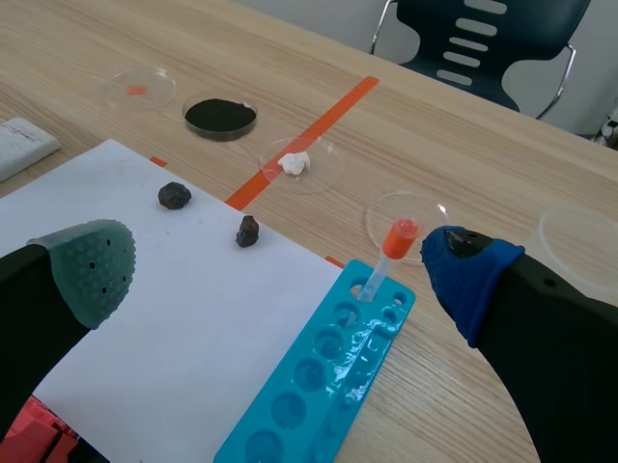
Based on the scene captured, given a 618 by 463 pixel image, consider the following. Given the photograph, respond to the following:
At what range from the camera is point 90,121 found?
0.423 metres

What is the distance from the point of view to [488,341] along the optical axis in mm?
94

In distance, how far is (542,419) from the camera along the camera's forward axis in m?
0.079

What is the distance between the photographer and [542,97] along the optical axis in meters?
1.467

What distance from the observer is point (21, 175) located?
0.363m

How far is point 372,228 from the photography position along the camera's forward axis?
0.372 metres

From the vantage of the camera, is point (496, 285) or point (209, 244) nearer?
point (496, 285)

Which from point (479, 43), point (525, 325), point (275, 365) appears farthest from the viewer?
point (479, 43)

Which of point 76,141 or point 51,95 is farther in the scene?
point 51,95

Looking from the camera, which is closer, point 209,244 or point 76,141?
point 209,244

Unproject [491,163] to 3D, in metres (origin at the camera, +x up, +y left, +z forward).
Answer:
(0.080, -0.213, 0.456)

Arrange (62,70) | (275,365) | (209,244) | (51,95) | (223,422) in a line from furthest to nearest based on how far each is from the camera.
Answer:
(62,70) → (51,95) → (209,244) → (275,365) → (223,422)

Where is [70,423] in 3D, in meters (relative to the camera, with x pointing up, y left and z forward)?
(-0.126, 0.158, 0.241)

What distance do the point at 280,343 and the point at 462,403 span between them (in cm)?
14.2

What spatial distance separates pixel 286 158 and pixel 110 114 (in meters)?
0.217

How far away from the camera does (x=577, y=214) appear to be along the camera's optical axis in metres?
0.414

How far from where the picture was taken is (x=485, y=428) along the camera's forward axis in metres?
0.267

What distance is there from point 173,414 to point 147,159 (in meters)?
0.257

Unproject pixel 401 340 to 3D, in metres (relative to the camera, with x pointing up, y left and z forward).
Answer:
(-0.089, -0.069, 0.302)

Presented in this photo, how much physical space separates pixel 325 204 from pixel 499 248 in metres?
0.301

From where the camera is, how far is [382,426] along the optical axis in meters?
0.261

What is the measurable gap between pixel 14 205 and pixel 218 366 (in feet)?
0.808
